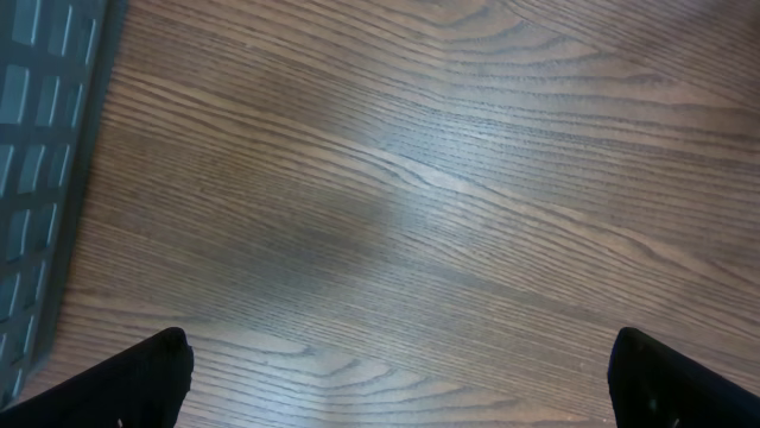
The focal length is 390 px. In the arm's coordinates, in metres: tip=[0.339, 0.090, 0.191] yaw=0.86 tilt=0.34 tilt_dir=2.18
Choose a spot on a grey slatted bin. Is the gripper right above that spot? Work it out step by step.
Grey slatted bin: pixel (59, 33)
Going straight down, the gripper lands at: (357, 227)
Gap right in the image ≈ -0.149 m
Gap up in the image ≈ 0.110 m
Image right, in the arm's axes = (cos(yaw), sin(yaw)) = (cos(0.86), sin(0.86)) = (0.652, 0.758)
Image up, in the arm's axes = (-sin(yaw), cos(yaw)) = (-0.758, 0.652)
Move = gap right × image right + gap up × image up = -0.149 × (0.652, 0.758) + 0.110 × (-0.758, 0.652) = (-0.181, -0.041) m
Goal = tip + move = (0.339, 0.090) + (-0.181, -0.041) = (0.158, 0.049) m
Distance to move = √((-0.181)² + (-0.041)²) = 0.186 m
Lined up (within 0.02 m)? 0.186 ≥ 0.02, so no
